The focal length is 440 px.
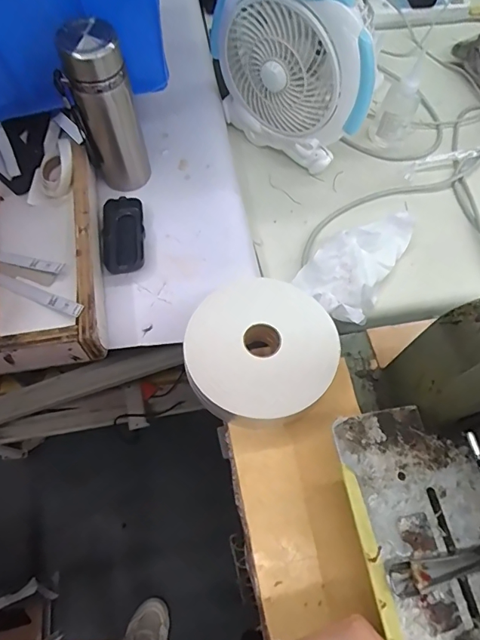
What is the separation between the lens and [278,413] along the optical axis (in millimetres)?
448

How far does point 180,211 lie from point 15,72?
252 millimetres

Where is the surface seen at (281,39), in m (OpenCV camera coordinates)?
(0.054, -0.361, 0.564)

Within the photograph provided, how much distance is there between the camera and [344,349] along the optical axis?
52.6 cm

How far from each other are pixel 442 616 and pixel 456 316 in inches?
9.29

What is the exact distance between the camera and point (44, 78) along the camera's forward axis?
576 mm

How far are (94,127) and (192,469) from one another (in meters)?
0.96

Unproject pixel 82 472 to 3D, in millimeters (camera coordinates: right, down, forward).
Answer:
(-445, 432, 1237)

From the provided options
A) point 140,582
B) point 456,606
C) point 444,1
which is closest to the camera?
point 456,606

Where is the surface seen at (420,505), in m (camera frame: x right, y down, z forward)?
(0.153, 0.157, 0.370)

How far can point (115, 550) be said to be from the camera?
1.16 m

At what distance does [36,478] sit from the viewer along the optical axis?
3.943 ft

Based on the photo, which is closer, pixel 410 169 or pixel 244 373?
pixel 244 373

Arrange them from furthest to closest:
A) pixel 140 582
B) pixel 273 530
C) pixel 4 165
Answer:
1. pixel 140 582
2. pixel 4 165
3. pixel 273 530

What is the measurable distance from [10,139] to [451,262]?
64.9 centimetres

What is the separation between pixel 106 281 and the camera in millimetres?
556

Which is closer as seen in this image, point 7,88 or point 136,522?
point 7,88

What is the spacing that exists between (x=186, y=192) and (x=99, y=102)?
0.537ft

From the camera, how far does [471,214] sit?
70.5cm

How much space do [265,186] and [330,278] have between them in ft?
0.66

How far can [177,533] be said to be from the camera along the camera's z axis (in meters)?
1.18

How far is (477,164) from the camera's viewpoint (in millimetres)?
749

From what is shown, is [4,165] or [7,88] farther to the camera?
[4,165]
